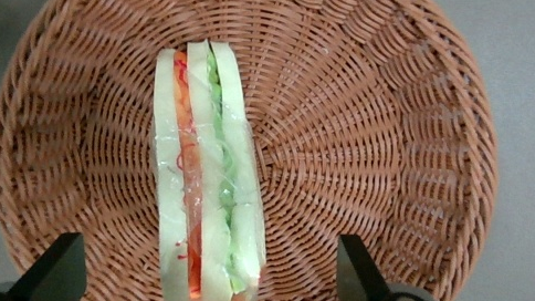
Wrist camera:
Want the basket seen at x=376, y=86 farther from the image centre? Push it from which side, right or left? left
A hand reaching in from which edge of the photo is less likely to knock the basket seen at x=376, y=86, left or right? left
